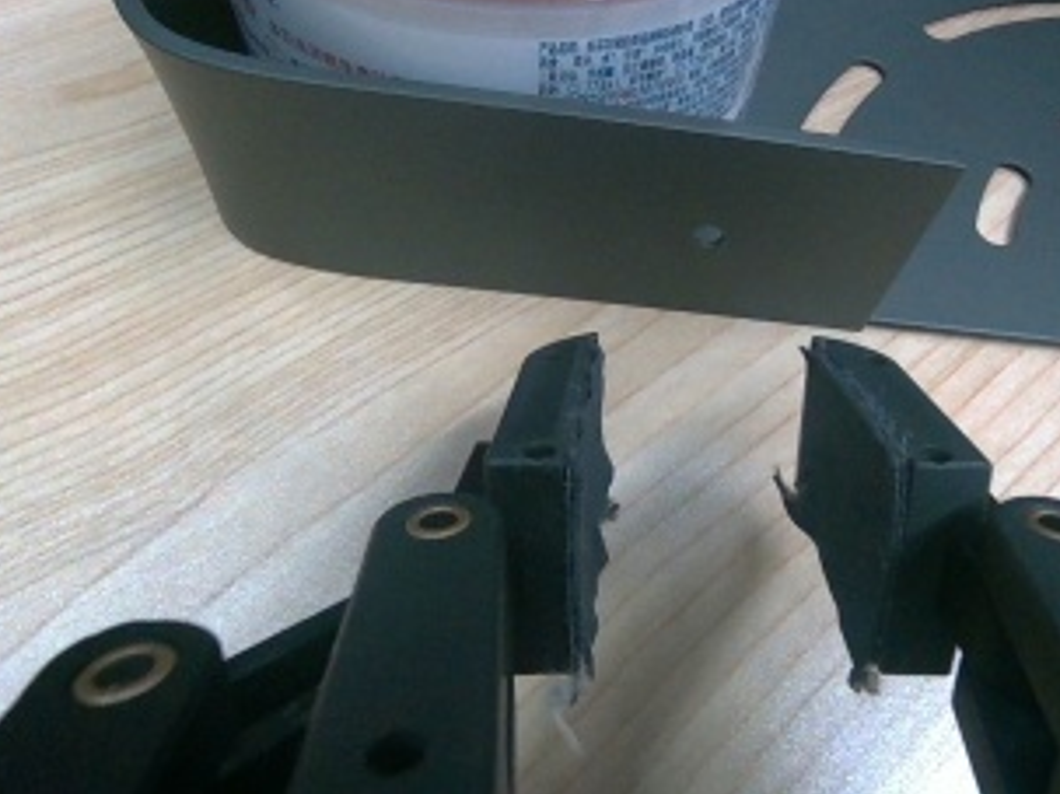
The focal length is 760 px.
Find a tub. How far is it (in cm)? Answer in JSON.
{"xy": [502, 19], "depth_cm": 9.4}
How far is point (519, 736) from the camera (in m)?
0.097
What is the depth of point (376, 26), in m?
0.097
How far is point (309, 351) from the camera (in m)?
0.123
